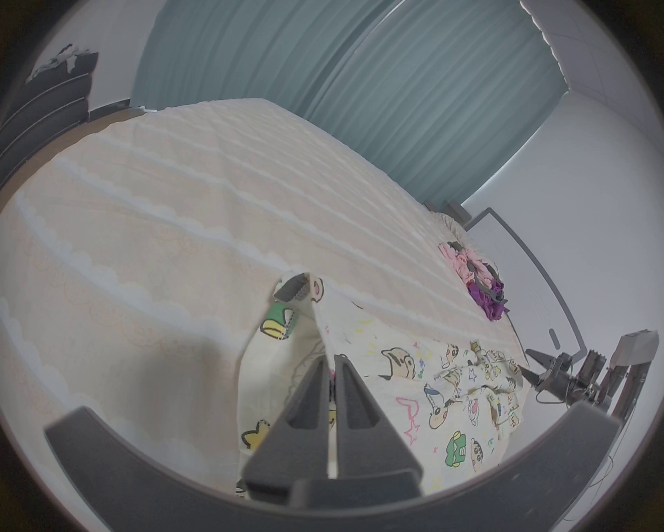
The depth at pixel <357, 296> is 7.8 inches.
In camera coordinates, pixel <372, 310> has a depth of 7.8 inches.
Of pixel <277, 179> and pixel <419, 271>, the one with the larger depth is pixel <419, 271>.
